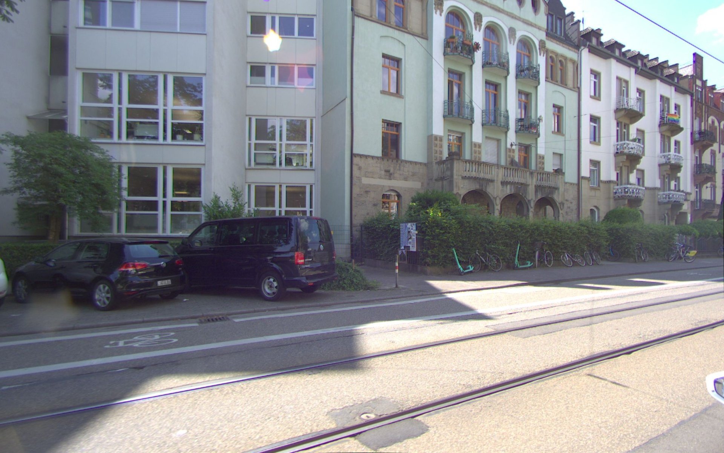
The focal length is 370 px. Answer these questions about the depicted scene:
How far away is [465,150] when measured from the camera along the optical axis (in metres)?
22.5

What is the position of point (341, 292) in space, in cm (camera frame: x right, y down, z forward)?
(-61, 157, 961)

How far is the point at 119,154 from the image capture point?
50.3 ft

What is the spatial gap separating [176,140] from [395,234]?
9.94 meters

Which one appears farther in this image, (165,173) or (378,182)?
(378,182)

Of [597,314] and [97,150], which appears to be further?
[97,150]

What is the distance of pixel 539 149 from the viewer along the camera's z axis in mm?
25877

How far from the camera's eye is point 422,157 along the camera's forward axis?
21179 mm

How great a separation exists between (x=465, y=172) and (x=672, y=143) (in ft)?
106

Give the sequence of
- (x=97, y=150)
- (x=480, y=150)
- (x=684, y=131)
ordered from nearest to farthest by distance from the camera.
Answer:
(x=97, y=150) < (x=480, y=150) < (x=684, y=131)

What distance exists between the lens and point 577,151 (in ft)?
94.6

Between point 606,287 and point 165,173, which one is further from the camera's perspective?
point 165,173

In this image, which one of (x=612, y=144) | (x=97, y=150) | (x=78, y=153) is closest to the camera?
(x=78, y=153)

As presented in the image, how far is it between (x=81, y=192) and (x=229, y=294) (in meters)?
7.15

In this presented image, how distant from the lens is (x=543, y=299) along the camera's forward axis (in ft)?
28.0

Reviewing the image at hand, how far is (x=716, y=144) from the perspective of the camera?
1707 inches

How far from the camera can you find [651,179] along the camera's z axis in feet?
114

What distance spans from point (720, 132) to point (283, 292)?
5807 centimetres

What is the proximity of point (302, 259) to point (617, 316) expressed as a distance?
6311mm

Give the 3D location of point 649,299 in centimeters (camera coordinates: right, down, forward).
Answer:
(639, 152, 833)

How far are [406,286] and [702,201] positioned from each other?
158ft

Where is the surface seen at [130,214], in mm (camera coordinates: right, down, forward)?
(-9863, -573, 15652)

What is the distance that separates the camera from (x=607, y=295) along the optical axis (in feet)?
29.7
